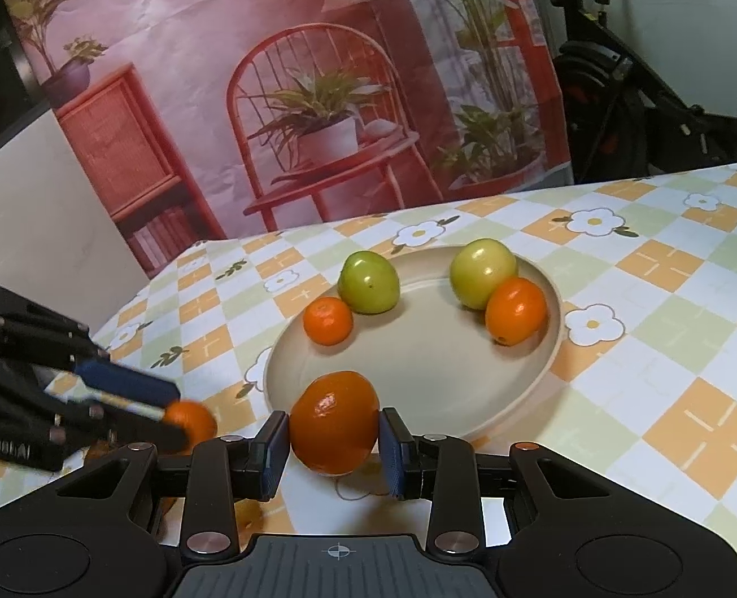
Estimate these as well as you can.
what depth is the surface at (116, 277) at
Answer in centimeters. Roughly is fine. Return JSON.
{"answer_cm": 112}

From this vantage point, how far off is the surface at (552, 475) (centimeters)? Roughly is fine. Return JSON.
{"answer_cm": 8}

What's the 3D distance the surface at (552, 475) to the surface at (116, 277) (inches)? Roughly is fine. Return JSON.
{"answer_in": 52}

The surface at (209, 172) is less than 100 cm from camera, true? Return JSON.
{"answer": true}

